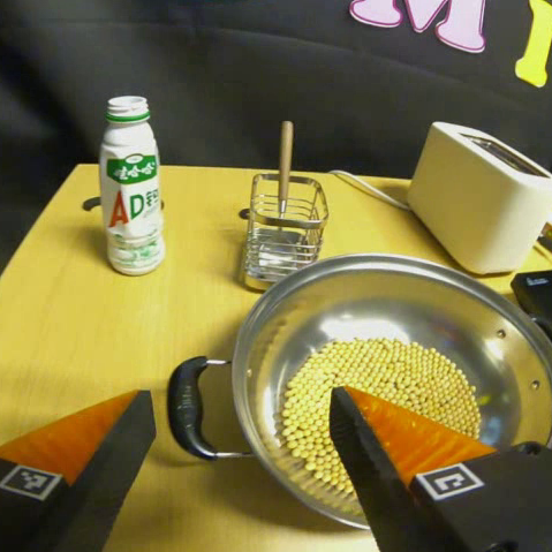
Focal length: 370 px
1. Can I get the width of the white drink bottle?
2.1in.
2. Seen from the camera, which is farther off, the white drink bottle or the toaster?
The toaster.
